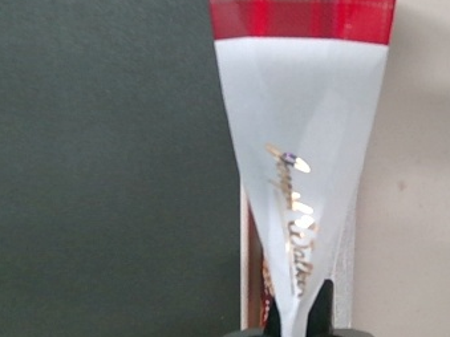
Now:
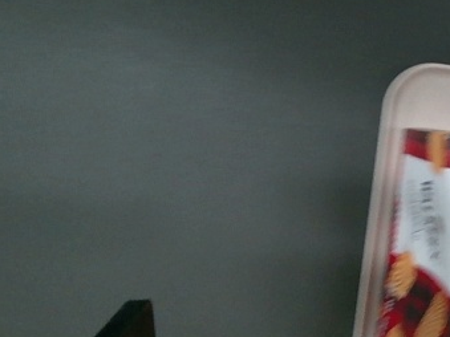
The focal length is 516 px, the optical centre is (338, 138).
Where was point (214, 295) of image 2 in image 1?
[15, 303]
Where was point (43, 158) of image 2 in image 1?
out of view
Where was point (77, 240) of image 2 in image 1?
out of view
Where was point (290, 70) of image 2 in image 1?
out of view
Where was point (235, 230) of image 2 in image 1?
[31, 195]
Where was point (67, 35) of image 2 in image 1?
out of view
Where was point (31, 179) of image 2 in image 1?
out of view
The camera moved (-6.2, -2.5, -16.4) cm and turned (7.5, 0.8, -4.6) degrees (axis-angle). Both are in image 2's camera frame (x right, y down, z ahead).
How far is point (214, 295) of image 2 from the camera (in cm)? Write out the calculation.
Match in image 1: (15, 303)
Lens distortion: small
With the camera's turn undone = (15, 303) rotated by (-7.5, -0.8, 4.6) degrees = (-27, 354)
Shift in x = -27 − 214 = -241 px
Pixels from centre = -27 − 338 = -365 px
Depth = (focal length × move right − pixels from centre × move ahead) / shift = (516 × (-6.2) − (-365) × (-16.4)) / (-241) = (-3199.2 − 5986) / (-241) = -9185.2 / (-241) = 38.1 cm
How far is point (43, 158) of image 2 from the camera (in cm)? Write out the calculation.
Match in image 1: out of view, so can't triangulate
Depth ≈ 36.4 cm
